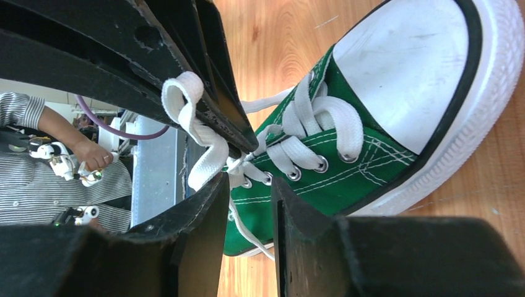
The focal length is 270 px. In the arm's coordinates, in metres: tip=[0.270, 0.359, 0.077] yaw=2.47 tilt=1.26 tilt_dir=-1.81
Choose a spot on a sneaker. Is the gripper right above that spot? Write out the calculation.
Sneaker: at (381, 122)
Where the gripper would land: (249, 179)
Gap right in the picture ~ 0.067 m
Gap up in the picture ~ 0.022 m
Picture right, in the arm's axes = (cos(yaw), sin(yaw)) = (cos(2.47), sin(2.47)) = (-0.783, 0.622)
Picture up, in the arm's axes = (-sin(yaw), cos(yaw)) = (-0.622, -0.783)
Move = gap right * picture right + gap up * picture up = 0.067 * (-0.783, 0.622) + 0.022 * (-0.622, -0.783) = (-0.066, 0.024) m
Goal = tip + move = (0.270, 0.359) + (-0.066, 0.024) = (0.204, 0.383) m
Length of the move = sqrt((-0.066)**2 + 0.024**2) = 0.070 m
Lined up (within 0.02 m)? 0.070 >= 0.02, so no
